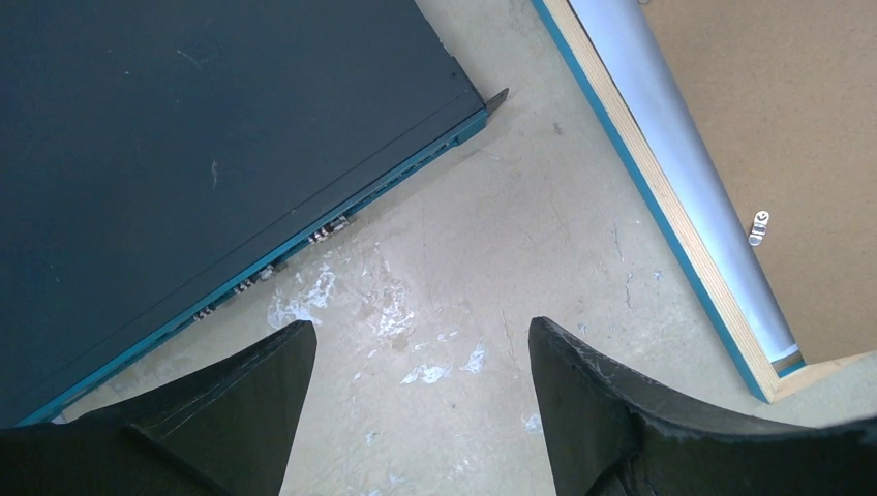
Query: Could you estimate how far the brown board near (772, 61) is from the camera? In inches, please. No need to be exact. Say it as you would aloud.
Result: Eleven inches.
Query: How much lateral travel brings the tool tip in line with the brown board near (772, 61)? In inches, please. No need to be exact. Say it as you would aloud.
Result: Eight inches to the right.
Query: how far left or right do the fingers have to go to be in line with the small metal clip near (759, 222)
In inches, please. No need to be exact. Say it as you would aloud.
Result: Nine inches to the right.
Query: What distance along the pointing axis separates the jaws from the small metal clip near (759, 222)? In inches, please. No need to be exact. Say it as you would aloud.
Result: Six inches.
